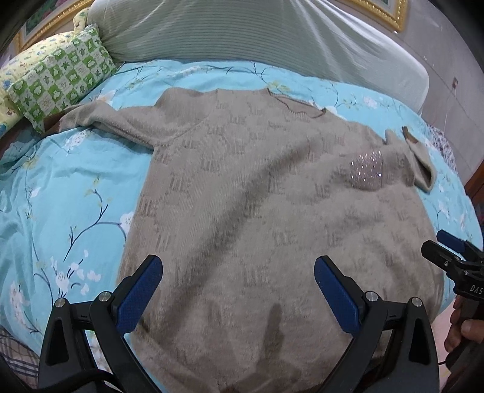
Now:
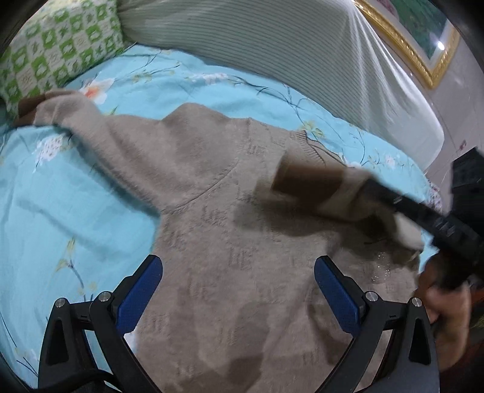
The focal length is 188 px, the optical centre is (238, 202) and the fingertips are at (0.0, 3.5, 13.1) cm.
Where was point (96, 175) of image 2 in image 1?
[112, 141]
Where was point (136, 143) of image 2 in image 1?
[137, 119]
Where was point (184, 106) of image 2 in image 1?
[166, 90]
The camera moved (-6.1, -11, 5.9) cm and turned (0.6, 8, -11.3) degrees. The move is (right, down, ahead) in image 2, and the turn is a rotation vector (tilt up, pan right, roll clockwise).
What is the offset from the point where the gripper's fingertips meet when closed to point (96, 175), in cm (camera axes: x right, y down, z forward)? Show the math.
Match in image 1: (112, 141)
Lens distortion: too large to triangulate
Estimated depth ≈ 15.8 cm
Right of the camera ≈ -15.5 cm
Down from the camera ≈ -2.9 cm
From the fingertips = (right, down, depth) - fingertips = (-15.5, -2.9, 15.8) - (0.0, 3.5, 13.1) = (-15.5, -6.4, 2.7) cm
Between the fingers? no
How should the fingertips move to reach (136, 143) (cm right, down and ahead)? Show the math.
Match in image 1: (137, 119)
Lens distortion: too large to triangulate
Estimated depth ≈ 19.1 cm
Right of the camera ≈ -12.2 cm
Down from the camera ≈ -7.1 cm
From the fingertips = (right, down, depth) - fingertips = (-12.2, -7.1, 19.1) - (0.0, 3.5, 13.1) = (-12.2, -10.6, 6.0) cm
Between the fingers? no
